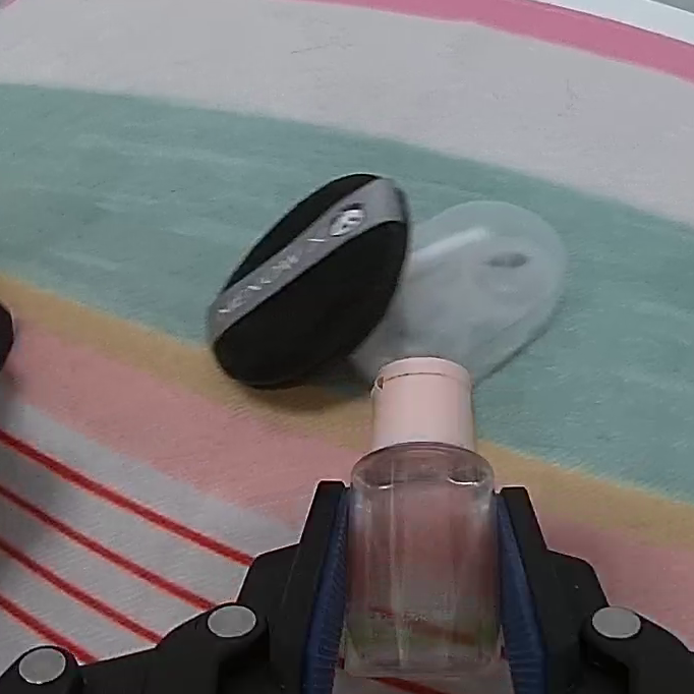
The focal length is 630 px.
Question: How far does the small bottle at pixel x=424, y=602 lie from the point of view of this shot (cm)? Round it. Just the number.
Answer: 10

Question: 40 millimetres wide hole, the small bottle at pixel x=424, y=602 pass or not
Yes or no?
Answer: yes

